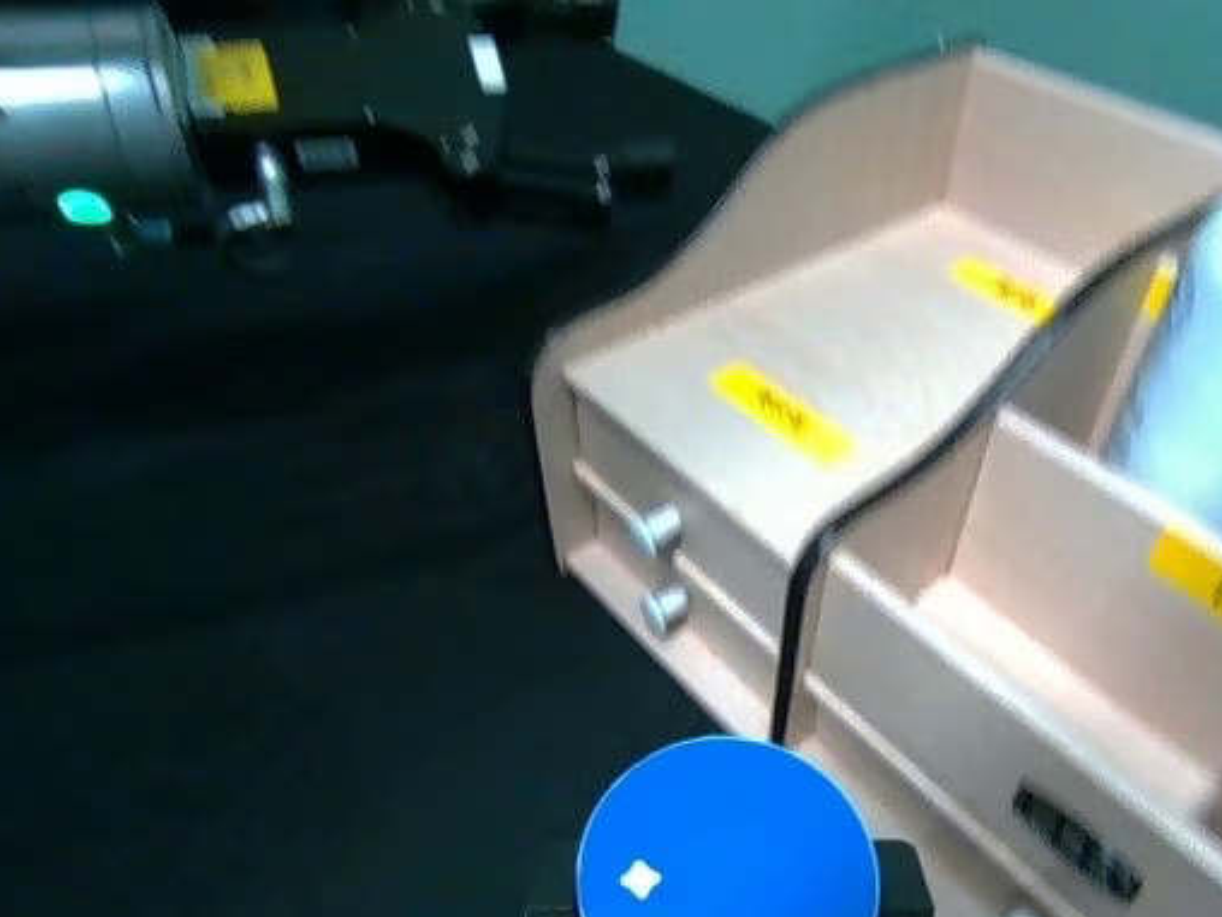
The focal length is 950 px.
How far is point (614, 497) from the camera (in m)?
0.300
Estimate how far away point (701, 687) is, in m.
0.302
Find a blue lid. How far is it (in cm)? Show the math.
Location: (727, 877)
Opposite edges: (578, 884), (876, 884)
Apparent size = 876 − 578 = 298 px
Actual size ≈ 4.5 cm
Depth = focal length × actual size / apparent size = 950 × 4.5 / 298 = 14.3 cm
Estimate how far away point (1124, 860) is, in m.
0.187
